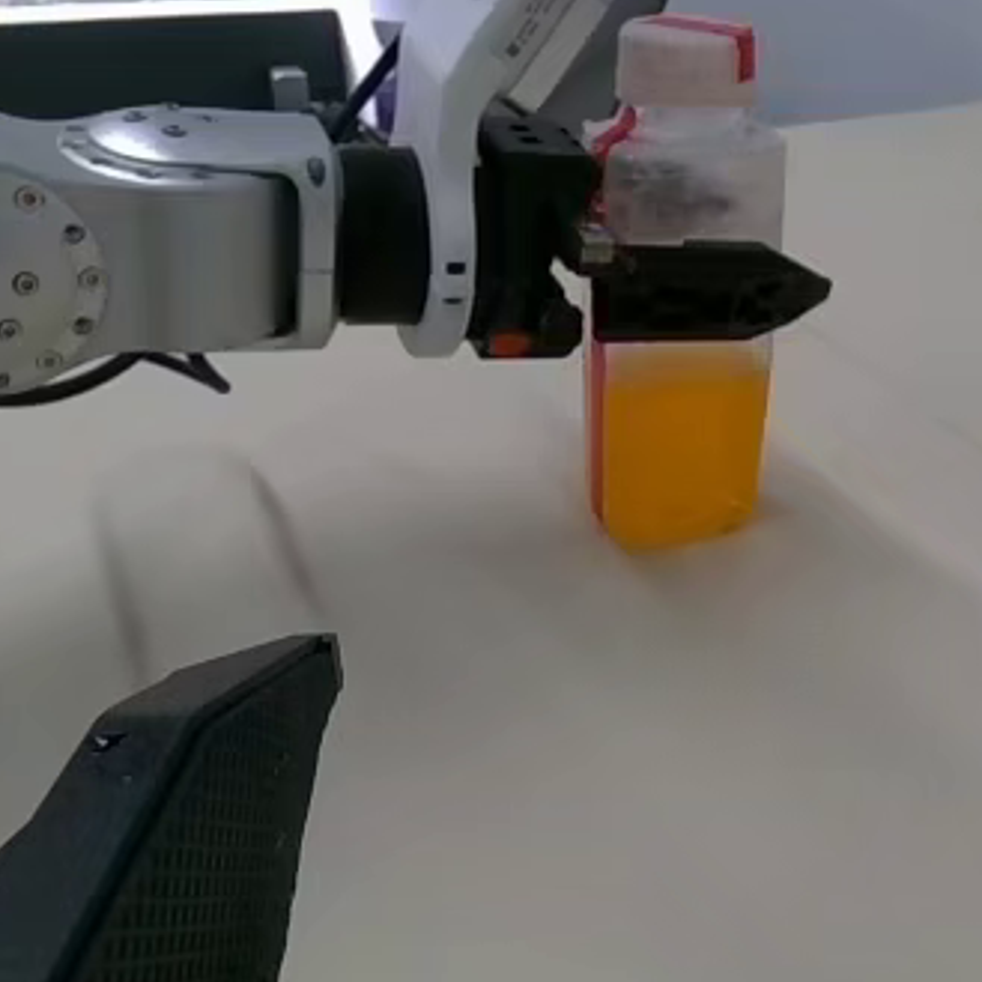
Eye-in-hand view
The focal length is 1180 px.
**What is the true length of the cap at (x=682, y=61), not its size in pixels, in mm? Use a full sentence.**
A ruler laid along the cap at (x=682, y=61) would read about 37 millimetres.

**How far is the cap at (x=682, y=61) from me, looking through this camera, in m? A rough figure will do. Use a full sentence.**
The cap at (x=682, y=61) has a depth from the camera of 0.32 metres.

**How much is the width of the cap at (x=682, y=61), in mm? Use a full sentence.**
In reality, the cap at (x=682, y=61) is 24 millimetres wide.

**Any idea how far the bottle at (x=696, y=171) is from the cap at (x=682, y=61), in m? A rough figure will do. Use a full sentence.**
The distance of the bottle at (x=696, y=171) from the cap at (x=682, y=61) is about 0.03 metres.

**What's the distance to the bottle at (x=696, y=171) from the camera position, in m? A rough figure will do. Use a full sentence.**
The distance from the camera to the bottle at (x=696, y=171) is 0.33 metres.

